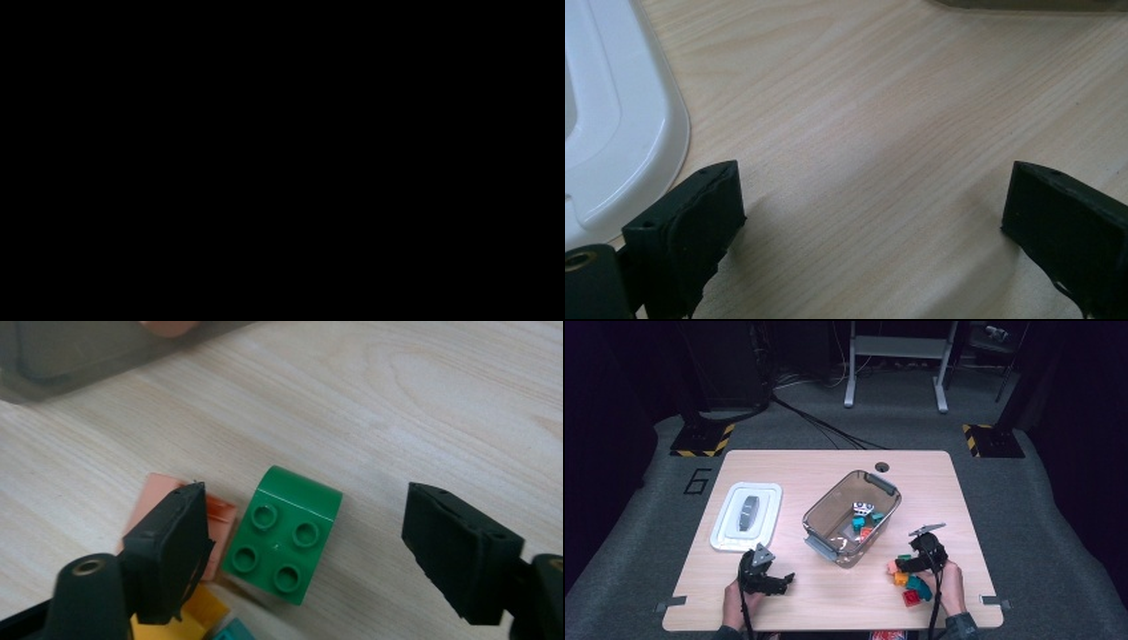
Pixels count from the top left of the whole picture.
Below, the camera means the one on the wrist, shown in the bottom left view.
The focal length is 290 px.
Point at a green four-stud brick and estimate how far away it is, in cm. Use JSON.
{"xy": [284, 535], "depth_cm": 10.5}
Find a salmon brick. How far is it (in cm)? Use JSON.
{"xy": [153, 492], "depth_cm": 9.9}
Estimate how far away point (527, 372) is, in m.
0.136
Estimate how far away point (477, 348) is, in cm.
14.0
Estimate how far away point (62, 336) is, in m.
0.158
